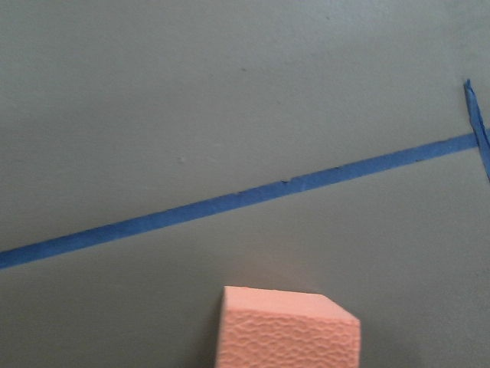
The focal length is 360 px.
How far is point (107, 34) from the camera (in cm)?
22.7
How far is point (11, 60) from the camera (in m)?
0.221
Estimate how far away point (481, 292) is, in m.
0.223
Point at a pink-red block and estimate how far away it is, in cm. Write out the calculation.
Position in the image: (271, 329)
Opposite edges: (220, 326), (360, 338)
Size in the image = √((360 - 220)² + (338 - 326)²) = 141 px
Real size ≈ 6.2 cm
Distance = focal length · real size / size in the image = 360 · 6.2 / 141 = 15.8 cm
